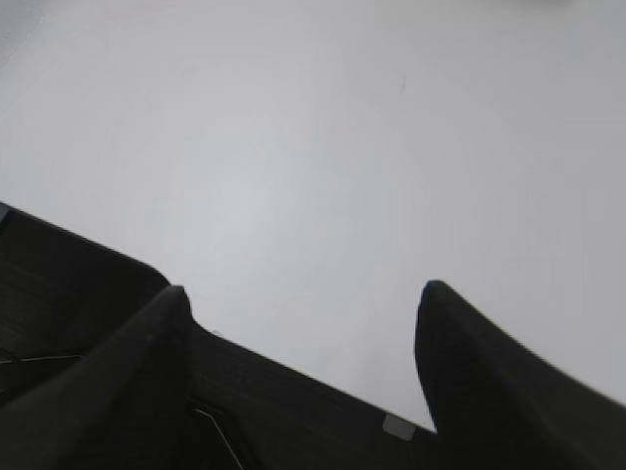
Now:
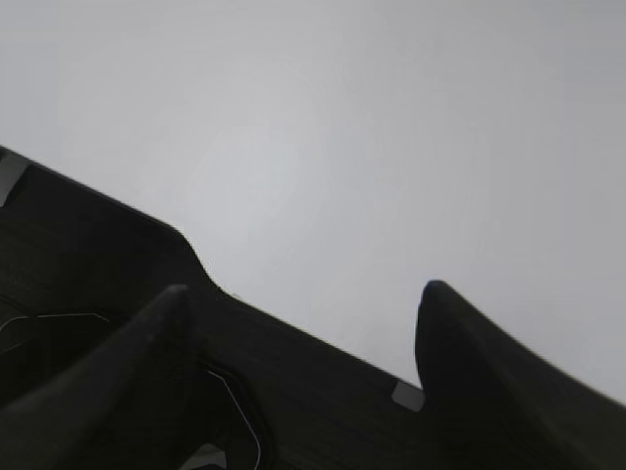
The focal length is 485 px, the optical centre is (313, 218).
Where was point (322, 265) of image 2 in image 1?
[302, 299]
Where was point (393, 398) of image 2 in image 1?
[384, 428]
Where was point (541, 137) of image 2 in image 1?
[505, 167]
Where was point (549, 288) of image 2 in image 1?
[521, 311]
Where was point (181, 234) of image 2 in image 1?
[161, 274]
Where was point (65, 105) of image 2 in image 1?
[46, 153]
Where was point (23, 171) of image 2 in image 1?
[3, 216]
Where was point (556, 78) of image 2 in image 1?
[516, 112]
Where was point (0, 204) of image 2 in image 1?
out of view
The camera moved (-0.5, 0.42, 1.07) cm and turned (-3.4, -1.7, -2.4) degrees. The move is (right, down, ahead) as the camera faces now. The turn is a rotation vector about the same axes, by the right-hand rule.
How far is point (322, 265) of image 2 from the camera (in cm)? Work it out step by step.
Same point in image 1: (302, 299)
Lens distortion: small
Corrected for the turn = (302, 299) rotated by (3.4, 1.7, 2.4) degrees = (314, 269)
Parallax in x = 314 − 322 = -8 px, too small to triangulate
Depth ≈ 31.0 cm
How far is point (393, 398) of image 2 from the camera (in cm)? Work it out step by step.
Same point in image 1: (384, 428)
Lens distortion: small
Corrected for the turn = (384, 428) rotated by (3.4, 1.7, 2.4) degrees = (389, 398)
Parallax in x = 389 − 393 = -4 px, too small to triangulate
Depth ≈ 93.4 cm
